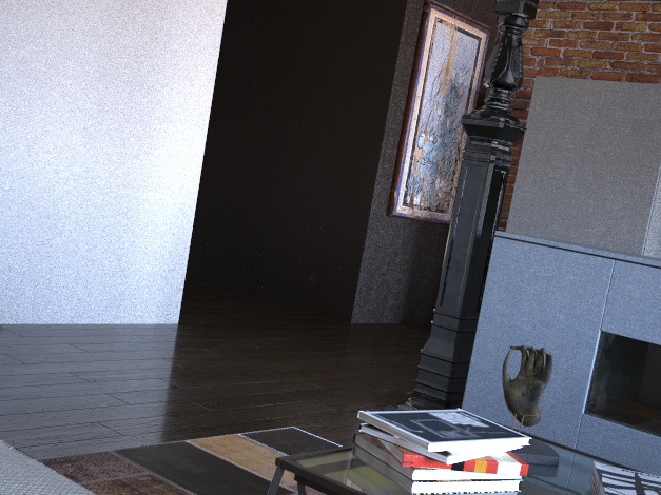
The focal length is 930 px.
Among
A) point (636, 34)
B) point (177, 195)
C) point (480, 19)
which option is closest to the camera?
point (177, 195)

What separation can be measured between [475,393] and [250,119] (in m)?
4.08

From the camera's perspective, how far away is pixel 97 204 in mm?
4693

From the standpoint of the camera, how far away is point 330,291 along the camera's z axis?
6477 millimetres

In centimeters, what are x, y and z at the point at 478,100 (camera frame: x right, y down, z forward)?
(110, -109, 701)

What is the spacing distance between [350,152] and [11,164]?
266 centimetres

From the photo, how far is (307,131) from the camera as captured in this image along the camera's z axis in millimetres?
6710

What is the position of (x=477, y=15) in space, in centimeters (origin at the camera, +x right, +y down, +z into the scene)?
(106, -167, 681)

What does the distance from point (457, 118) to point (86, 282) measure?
10.3 ft

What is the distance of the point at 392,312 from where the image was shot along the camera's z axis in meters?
6.68

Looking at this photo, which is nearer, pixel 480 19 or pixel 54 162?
pixel 54 162

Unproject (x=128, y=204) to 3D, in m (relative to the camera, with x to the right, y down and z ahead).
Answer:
(-1.03, -0.21, 4.83)

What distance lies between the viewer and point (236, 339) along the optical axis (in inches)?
198

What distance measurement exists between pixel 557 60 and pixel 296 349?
3.08m

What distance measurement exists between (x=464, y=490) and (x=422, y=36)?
16.6ft

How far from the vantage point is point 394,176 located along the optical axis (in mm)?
6393

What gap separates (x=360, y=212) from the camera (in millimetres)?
6347

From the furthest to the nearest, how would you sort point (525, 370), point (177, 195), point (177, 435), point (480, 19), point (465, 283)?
point (480, 19) → point (177, 195) → point (465, 283) → point (177, 435) → point (525, 370)

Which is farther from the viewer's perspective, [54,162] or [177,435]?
[54,162]

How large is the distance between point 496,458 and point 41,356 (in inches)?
106

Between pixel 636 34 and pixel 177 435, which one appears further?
pixel 636 34

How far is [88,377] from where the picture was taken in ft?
12.0

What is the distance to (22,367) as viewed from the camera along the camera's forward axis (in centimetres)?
366
